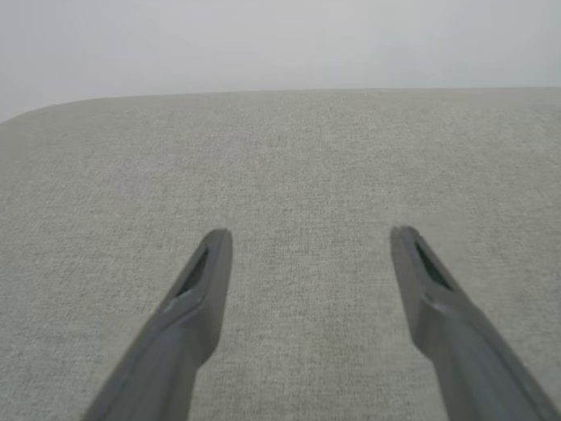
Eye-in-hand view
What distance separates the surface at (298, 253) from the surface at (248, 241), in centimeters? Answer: 3.1
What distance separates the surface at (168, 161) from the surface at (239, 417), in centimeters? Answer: 20.4
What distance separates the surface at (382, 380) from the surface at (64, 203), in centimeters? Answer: 24.1
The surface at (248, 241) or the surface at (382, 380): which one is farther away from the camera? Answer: surface at (248, 241)
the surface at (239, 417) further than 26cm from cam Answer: No
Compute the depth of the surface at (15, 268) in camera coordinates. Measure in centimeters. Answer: 25.1
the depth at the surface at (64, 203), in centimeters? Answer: 29.4
